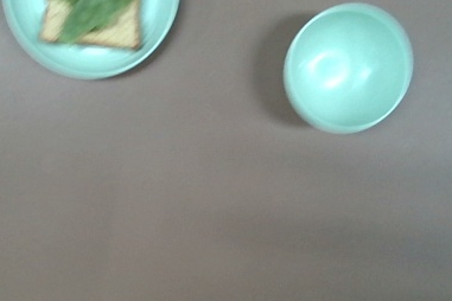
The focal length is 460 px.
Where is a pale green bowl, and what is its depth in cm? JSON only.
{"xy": [348, 65], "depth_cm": 53.9}
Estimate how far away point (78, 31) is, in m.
0.514
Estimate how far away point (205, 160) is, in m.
0.568
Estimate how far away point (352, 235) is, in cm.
57.8
